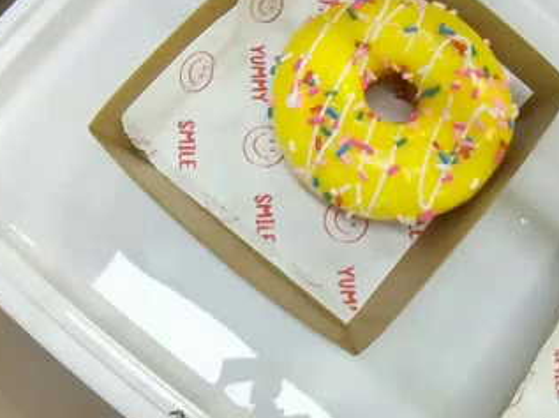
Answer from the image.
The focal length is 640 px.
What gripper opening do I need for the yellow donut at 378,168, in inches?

About 3.6 in

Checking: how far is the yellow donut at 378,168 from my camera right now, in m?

About 0.226 m

